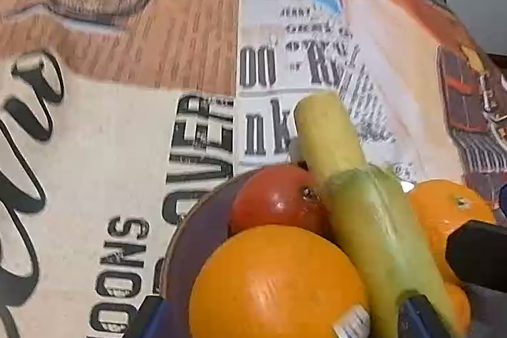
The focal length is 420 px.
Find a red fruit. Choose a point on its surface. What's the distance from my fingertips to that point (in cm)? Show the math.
Where the fingertips would meet: pixel (287, 304), depth ≈ 13.1 cm
Red fruit: pixel (278, 195), depth ≈ 18.7 cm
Forward = object depth − fingertip depth = 18.7 − 13.1 = 5.6 cm
Right of the fingertips ≈ -0.4 cm
Down from the fingertips ≈ -3.5 cm
Total distance = √(forward² + right² + down²) = √(5.6² + (-0.4)² + (-3.5)²) = 6.6 cm
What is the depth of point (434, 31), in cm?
40.9
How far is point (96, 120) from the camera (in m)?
0.253
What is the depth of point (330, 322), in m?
0.135
